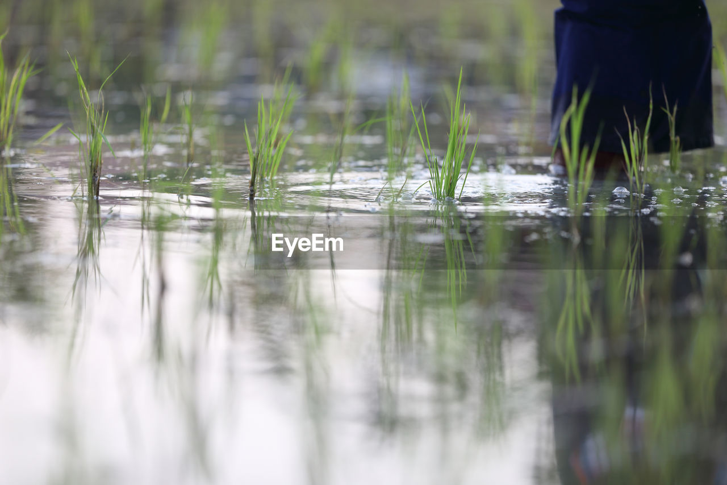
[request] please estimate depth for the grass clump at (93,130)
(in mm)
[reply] Roughly 1590 mm.
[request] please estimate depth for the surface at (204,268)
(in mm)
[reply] Roughly 1309 mm.
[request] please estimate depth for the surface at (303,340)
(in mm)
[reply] Roughly 1160 mm.
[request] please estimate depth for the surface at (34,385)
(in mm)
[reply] Roughly 1072 mm.
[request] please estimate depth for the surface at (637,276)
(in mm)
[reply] Roughly 1308 mm.
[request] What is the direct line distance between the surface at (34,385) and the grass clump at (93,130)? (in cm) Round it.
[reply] approx 59 cm
